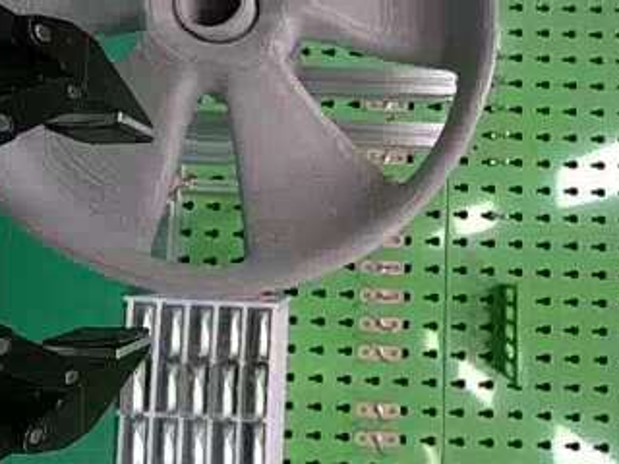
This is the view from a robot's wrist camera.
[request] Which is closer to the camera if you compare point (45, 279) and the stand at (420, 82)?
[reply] The stand at (420, 82)
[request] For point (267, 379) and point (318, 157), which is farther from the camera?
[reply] Point (267, 379)
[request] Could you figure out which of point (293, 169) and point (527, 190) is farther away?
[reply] Point (527, 190)
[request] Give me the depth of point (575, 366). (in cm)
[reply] Around 66 cm
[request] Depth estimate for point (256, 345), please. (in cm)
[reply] Around 56 cm
